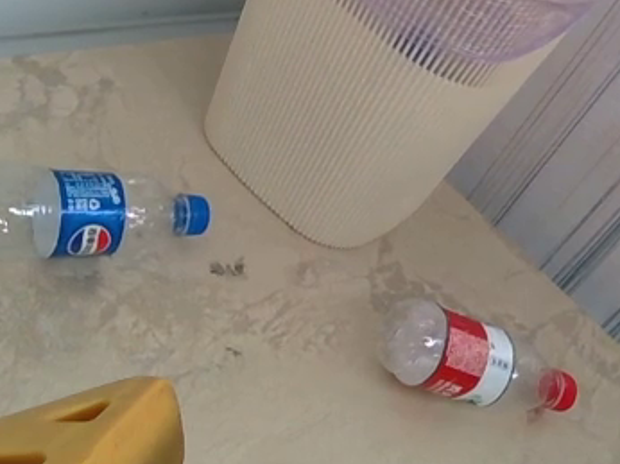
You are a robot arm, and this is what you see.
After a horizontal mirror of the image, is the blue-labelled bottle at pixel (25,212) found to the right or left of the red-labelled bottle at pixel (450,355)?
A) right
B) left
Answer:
A)
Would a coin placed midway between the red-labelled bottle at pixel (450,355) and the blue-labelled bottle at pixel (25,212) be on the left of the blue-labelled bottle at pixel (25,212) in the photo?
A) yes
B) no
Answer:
B)
